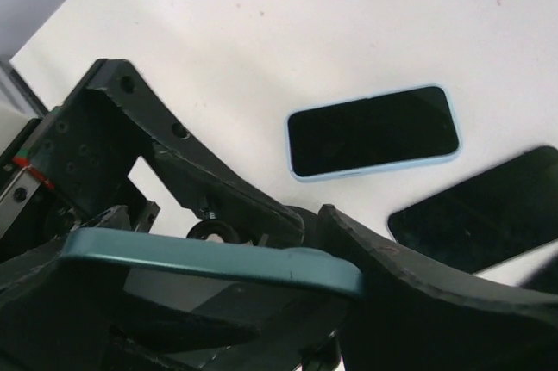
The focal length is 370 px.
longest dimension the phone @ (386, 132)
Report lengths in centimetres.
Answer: 15.2 centimetres.
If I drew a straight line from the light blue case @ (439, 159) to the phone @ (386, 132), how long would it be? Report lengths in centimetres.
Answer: 5.1 centimetres.
